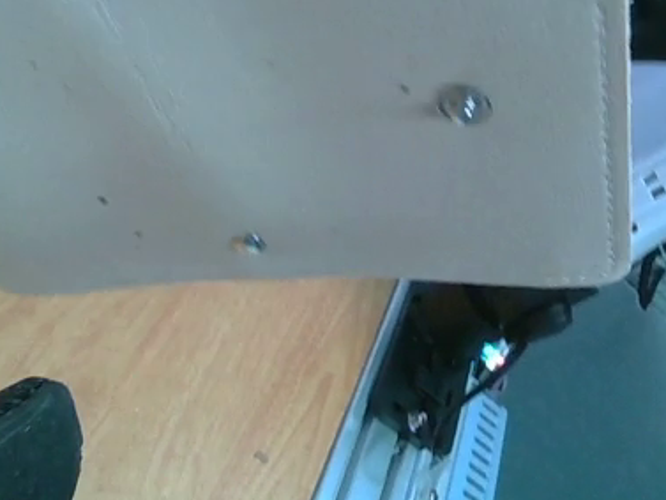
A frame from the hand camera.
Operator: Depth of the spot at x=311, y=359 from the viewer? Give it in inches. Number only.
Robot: 19
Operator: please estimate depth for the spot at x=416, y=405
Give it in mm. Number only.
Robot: 495
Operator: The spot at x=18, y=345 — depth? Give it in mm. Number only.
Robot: 372
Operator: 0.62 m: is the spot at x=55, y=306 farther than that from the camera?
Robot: No.
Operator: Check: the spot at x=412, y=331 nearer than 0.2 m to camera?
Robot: No.
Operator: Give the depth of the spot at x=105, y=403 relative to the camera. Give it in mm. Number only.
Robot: 384
